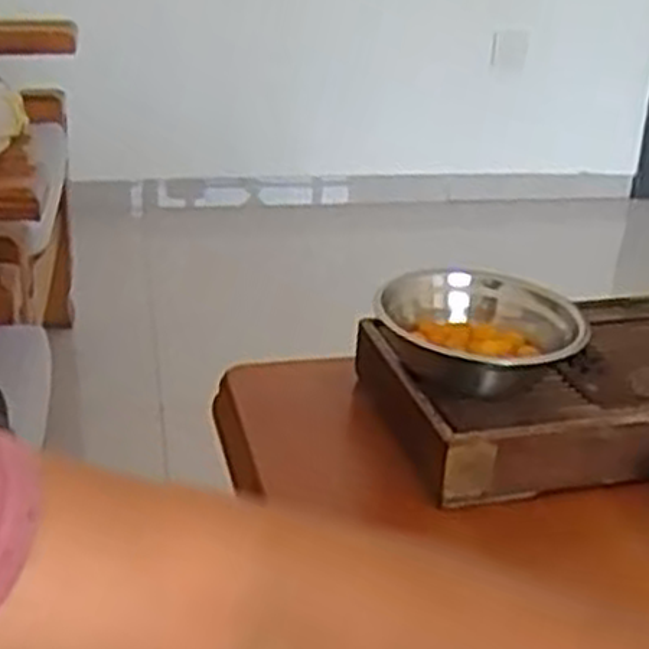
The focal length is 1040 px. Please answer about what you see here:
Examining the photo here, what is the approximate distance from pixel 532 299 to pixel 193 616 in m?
0.671

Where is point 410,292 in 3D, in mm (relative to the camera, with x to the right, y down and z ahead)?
(77, -29, 945)

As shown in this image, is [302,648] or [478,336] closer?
[302,648]

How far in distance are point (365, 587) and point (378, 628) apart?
0.012 m

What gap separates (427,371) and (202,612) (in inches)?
22.65

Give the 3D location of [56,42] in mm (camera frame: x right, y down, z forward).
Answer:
(-468, -494, 1786)

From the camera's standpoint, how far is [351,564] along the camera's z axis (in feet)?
1.019

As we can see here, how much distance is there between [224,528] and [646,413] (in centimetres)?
58.6

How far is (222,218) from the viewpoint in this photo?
264.5 cm

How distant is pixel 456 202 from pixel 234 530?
2.601 m

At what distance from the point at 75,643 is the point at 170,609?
0.028m

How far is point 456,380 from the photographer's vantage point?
0.845 metres

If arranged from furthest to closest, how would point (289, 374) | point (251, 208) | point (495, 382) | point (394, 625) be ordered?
point (251, 208) → point (289, 374) → point (495, 382) → point (394, 625)

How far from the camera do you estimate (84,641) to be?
28.6 cm

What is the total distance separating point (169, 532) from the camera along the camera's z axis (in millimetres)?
306

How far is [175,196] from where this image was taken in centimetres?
266.4

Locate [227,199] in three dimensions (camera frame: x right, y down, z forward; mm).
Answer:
(-253, -325, 2687)

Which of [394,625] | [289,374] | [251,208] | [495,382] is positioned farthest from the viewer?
[251,208]

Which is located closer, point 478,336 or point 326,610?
point 326,610

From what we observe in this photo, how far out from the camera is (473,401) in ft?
2.769

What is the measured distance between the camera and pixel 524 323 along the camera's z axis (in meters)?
0.945

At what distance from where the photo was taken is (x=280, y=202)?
2792 mm

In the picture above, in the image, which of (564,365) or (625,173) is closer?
(564,365)
